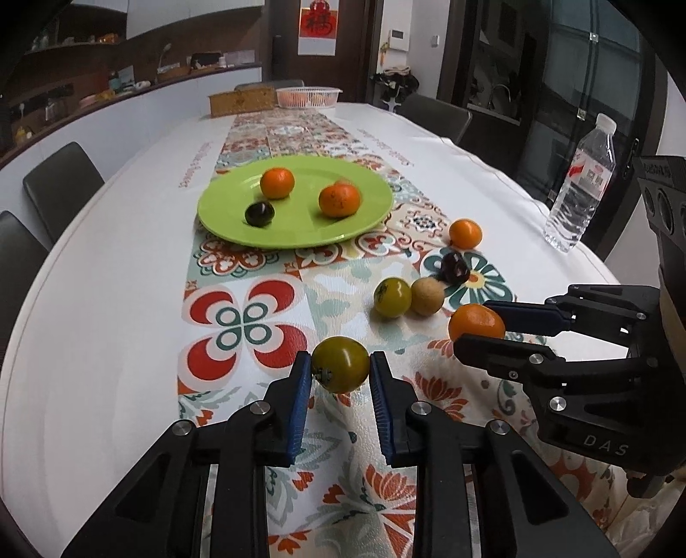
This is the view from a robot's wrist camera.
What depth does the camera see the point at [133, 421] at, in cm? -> Approximately 11.5 centimetres.
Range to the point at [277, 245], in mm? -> Maybe 203 millimetres.
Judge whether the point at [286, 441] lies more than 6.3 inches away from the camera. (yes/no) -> no
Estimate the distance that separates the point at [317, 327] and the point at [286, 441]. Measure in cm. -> Somewhere around 11.1 centimetres.
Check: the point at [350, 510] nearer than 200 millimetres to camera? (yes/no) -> yes
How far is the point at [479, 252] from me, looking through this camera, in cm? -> It's roughly 25.3 centimetres from the lens.
